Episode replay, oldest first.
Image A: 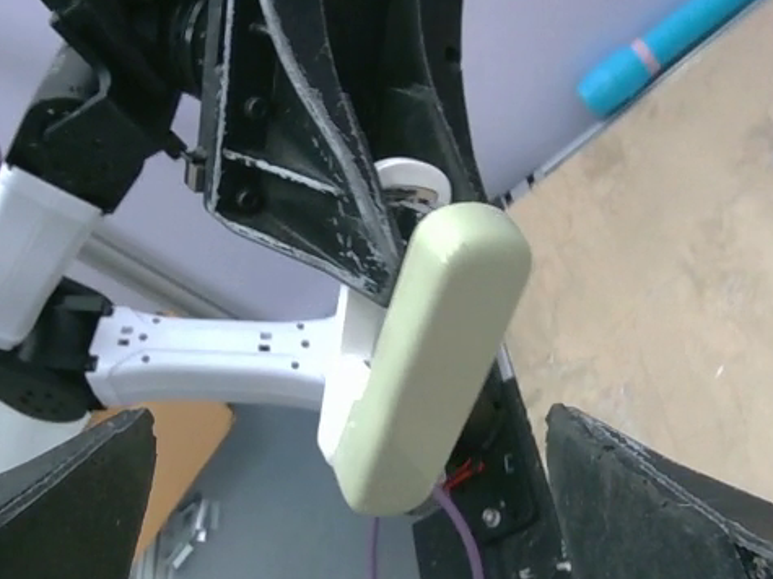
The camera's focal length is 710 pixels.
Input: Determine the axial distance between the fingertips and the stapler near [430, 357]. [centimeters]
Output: The axial distance from the jaws to the stapler near [430, 357] is 3 cm.
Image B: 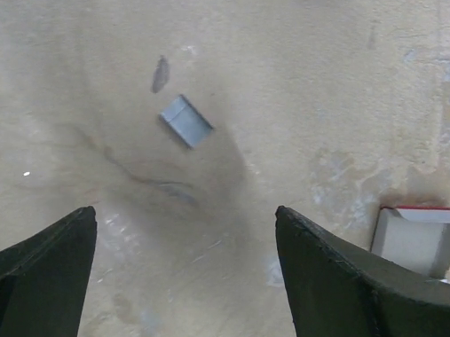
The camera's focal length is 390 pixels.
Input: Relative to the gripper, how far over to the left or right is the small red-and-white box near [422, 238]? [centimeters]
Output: For the fingers to line up with the small red-and-white box near [422, 238], the hand should shift 12 cm right.
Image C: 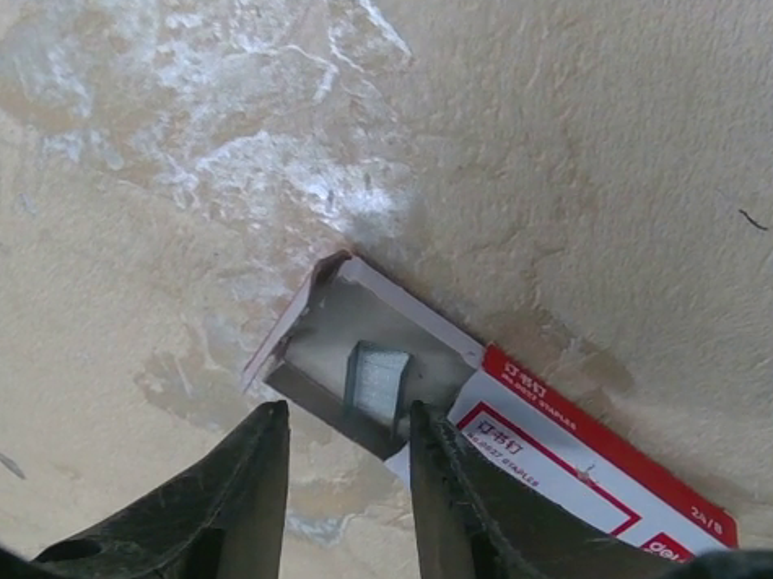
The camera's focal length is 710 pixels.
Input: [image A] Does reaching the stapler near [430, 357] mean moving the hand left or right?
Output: The stapler near [430, 357] is positioned to the gripper's right.
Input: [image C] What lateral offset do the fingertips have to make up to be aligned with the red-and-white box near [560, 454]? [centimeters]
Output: Laterally, the red-and-white box near [560, 454] lies away from the gripper tips by 5 cm right.
